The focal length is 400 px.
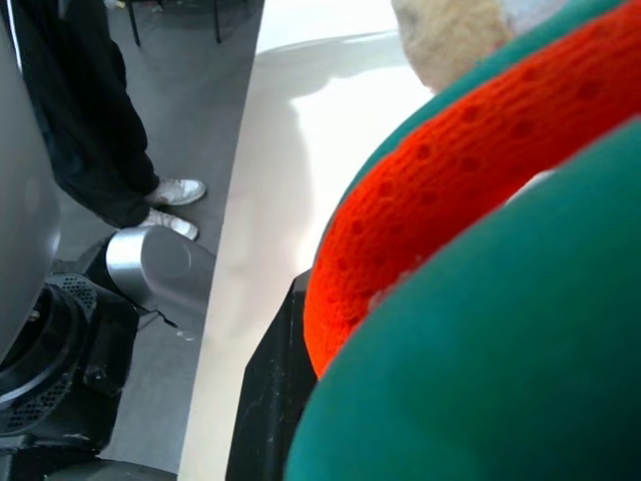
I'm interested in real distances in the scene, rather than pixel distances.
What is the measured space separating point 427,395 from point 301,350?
0.024 m

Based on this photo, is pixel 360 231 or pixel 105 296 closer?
pixel 360 231

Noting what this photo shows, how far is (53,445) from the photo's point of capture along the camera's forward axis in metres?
0.252

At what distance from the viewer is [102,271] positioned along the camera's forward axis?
1.106 feet

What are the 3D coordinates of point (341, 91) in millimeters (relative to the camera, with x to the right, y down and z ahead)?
(22, -127, 336)

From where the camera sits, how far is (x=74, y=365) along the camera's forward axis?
0.817 feet

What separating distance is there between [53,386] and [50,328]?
0.120 ft

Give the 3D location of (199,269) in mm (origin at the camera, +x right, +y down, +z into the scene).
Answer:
(-115, 29, 391)

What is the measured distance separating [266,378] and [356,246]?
0.088ft

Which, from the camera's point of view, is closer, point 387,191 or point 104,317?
point 387,191

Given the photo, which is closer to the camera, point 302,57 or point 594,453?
point 594,453

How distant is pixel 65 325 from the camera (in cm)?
25.1

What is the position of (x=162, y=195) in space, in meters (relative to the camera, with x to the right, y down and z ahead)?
(-0.440, -0.128, 1.133)

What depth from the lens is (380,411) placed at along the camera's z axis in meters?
0.050

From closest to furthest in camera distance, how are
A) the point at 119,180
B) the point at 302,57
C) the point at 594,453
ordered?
the point at 594,453 < the point at 302,57 < the point at 119,180

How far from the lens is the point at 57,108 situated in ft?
2.580

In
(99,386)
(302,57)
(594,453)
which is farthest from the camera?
(302,57)

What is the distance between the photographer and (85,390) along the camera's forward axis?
10.14 inches

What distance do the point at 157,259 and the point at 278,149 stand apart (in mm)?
150

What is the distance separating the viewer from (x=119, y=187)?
3.207 ft

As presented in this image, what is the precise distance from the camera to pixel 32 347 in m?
0.231

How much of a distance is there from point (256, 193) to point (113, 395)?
0.586 ft

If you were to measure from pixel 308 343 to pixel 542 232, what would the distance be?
38mm
